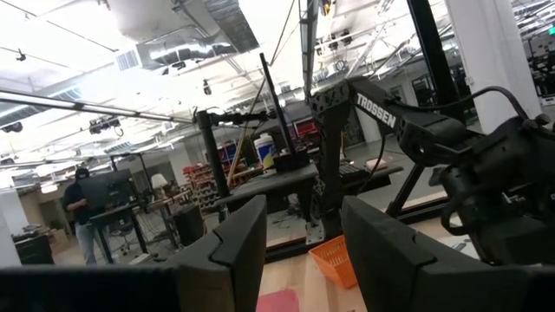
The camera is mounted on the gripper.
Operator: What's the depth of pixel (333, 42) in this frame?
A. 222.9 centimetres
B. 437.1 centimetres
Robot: B.
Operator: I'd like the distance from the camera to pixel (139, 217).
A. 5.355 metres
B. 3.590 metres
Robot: B.
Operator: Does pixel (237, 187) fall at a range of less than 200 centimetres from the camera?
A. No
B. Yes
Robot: B.
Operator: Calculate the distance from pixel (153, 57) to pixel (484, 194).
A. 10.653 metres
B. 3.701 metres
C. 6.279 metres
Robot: B.
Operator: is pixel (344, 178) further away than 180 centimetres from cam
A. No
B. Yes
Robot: A.
